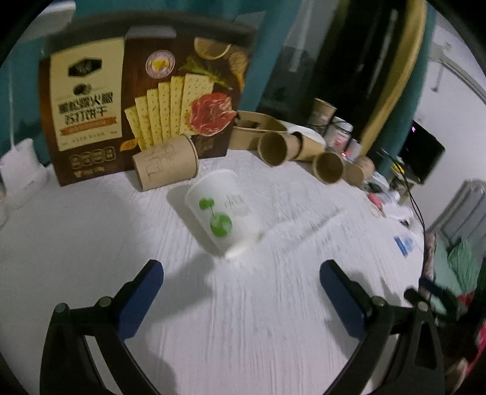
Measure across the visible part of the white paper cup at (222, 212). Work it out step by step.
Physical size ≈ 5.6 cm
Endpoints: (200, 225), (245, 201)
Size in the image = √((245 − 200)² + (225 − 201)²) = 51 px
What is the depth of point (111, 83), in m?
0.16
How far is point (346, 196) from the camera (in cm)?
38.1
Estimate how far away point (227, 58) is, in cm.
21.6
